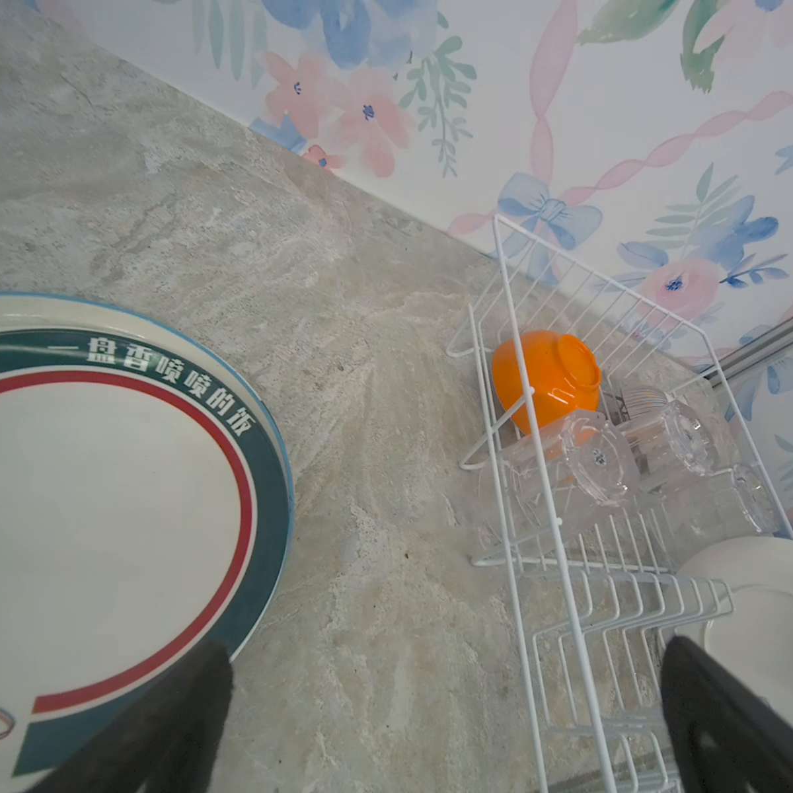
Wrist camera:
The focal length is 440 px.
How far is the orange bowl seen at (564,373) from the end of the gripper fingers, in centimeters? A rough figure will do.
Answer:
32
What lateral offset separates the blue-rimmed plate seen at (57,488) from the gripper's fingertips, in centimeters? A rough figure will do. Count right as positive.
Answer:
-17
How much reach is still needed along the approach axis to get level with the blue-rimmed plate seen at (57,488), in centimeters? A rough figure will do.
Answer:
10
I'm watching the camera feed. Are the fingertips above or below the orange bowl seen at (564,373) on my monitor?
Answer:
below
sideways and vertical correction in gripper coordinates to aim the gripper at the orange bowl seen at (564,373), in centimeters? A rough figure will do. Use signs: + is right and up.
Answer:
[11, -6]
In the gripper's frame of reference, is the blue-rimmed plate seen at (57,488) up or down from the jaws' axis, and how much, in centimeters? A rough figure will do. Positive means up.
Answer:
-3
